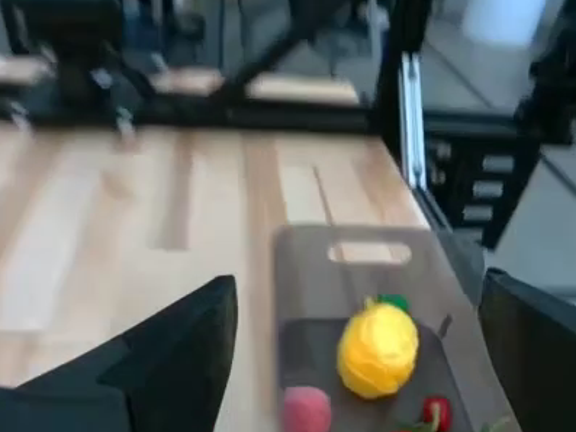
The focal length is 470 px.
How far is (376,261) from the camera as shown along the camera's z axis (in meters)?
0.327

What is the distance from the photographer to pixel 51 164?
0.493 meters

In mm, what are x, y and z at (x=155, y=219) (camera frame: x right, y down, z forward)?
(-120, 3, 437)

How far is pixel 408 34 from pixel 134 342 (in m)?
0.549

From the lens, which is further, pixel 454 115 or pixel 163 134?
pixel 454 115

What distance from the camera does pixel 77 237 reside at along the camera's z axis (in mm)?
406

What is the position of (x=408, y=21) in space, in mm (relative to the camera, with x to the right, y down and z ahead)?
(140, -226, 533)

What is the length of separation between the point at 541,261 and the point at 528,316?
7.053ft

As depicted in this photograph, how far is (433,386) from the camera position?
1.009 ft

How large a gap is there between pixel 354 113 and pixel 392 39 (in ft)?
0.377

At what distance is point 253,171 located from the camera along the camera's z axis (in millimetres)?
521

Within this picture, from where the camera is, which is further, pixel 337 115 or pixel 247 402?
pixel 337 115

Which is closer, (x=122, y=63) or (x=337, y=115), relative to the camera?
(x=122, y=63)

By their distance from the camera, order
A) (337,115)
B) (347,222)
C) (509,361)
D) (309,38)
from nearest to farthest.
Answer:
(509,361), (347,222), (309,38), (337,115)

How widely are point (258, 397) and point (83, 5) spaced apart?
1.305 ft

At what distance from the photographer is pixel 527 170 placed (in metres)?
0.659

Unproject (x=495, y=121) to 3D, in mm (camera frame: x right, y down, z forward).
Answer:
(301, -138, 662)

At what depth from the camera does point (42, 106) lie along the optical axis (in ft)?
1.770

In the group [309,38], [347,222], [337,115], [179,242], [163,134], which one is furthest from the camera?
[337,115]

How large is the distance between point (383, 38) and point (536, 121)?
0.268 metres

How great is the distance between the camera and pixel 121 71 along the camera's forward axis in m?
0.543

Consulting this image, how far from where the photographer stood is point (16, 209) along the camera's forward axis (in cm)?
42.8

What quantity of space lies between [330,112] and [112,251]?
350mm
